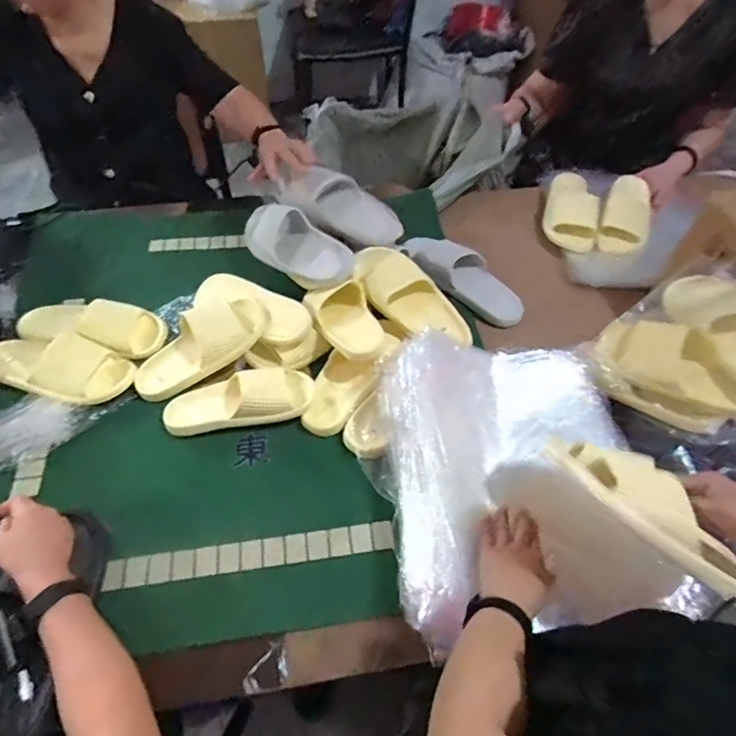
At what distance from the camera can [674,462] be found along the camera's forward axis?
2.316ft

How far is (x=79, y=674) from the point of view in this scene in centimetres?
51.0

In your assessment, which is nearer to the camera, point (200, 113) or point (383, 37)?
point (200, 113)

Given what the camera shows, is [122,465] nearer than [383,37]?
Yes

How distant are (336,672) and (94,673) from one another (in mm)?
270

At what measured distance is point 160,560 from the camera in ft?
2.21

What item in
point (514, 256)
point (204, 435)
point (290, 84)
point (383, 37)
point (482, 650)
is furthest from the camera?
point (290, 84)

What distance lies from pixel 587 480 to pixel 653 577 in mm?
219

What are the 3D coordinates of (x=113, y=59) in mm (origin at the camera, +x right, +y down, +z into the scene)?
(-541, -657, 1053)

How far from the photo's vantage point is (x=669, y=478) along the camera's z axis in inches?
20.61

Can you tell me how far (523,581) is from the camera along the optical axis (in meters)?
0.57

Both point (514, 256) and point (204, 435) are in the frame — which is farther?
point (514, 256)

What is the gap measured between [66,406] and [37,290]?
1.276 feet

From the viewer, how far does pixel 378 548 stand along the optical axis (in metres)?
0.68

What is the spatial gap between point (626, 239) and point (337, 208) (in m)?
0.57

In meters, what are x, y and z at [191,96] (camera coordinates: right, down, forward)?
(-0.405, -0.621, 1.133)

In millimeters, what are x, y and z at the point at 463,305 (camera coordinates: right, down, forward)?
(178, -116, 917)

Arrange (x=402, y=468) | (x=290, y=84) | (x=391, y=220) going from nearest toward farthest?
1. (x=402, y=468)
2. (x=391, y=220)
3. (x=290, y=84)

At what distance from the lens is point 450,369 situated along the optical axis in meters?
0.71

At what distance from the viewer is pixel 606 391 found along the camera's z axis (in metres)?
0.77

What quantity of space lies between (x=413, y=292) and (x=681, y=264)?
1.549 feet

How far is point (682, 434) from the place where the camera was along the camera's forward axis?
72.0 centimetres

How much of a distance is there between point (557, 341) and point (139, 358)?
915 mm
